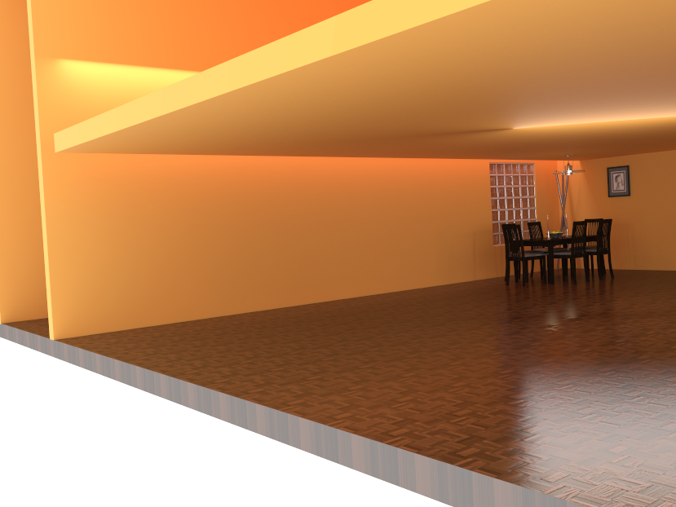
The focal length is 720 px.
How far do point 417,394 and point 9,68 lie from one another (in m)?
6.91

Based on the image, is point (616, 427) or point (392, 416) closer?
point (616, 427)

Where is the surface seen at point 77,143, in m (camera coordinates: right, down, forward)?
(-2.15, -0.90, 6.01)

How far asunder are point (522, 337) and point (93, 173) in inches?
171

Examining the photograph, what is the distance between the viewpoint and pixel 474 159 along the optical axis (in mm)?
10451

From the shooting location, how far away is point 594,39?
316 centimetres

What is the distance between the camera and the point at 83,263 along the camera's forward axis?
7054 mm

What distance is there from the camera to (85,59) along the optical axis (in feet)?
23.1

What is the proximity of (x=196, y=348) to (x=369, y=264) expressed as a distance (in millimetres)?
3713

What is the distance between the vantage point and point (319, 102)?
176 inches

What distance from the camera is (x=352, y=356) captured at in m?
5.17

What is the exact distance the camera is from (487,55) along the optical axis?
3369 millimetres

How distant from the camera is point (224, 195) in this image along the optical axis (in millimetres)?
7980

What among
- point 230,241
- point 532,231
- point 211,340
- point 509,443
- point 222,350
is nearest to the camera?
point 509,443

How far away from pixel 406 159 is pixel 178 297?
3.68m

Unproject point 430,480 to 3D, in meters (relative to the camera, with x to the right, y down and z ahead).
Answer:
(0.37, 0.92, 2.92)

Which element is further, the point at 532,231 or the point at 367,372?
the point at 532,231

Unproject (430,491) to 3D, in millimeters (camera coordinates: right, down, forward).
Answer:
(373, 964, 2928)

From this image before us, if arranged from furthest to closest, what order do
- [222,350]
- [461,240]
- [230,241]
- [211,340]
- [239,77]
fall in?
[461,240]
[230,241]
[211,340]
[222,350]
[239,77]

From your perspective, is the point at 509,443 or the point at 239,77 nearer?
the point at 509,443

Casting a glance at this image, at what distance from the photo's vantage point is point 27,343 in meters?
7.64

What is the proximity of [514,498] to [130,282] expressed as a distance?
551 cm

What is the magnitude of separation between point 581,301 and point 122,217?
15.5 feet
